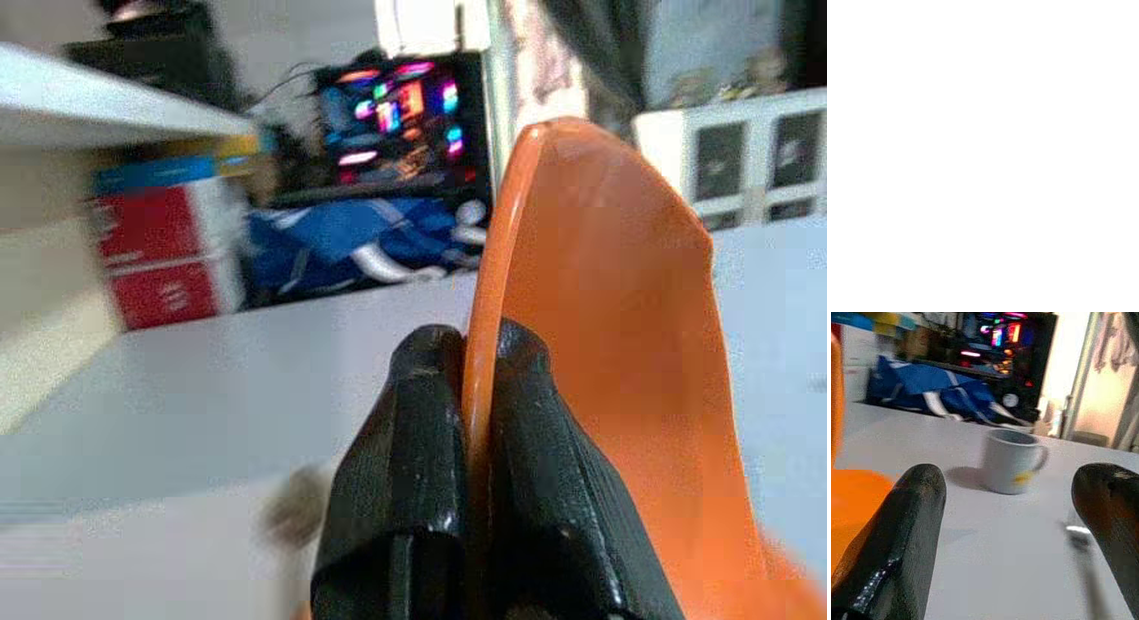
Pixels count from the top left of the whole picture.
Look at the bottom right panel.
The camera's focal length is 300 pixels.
**Question:** Depth reading at the grey mug at pixel <1011, 460>? Tell me briefly.
**Answer:** 41.4 centimeters or so.

**Question:** Looking at this photo, would you say pixel <1061, 613> is nearer to the camera than pixel <964, 537>? Return a boolean.
**Answer:** True

**Question:** Give me the depth of pixel <884, 518>. Answer in a sentence.
**Answer:** Its depth is about 6.8 centimeters.

**Question:** depth from camera for pixel <836, 357>
Tell me briefly.
**Answer:** 19.4 centimeters, roughly.

